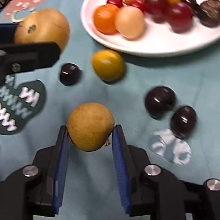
Query: Let me know whether the yellow-orange fruit at (108, 65) exceeds 2 centimetres in width.
Result: Yes
Query: what is distance of the small yellow-brown fruit at (91, 126) to the camera
Use centimeters. Round it.
Result: Depth: 11 centimetres.
Query: the small dark fruit at (70, 74) how wide
Use centimeters. Round it.
Result: Approximately 3 centimetres.
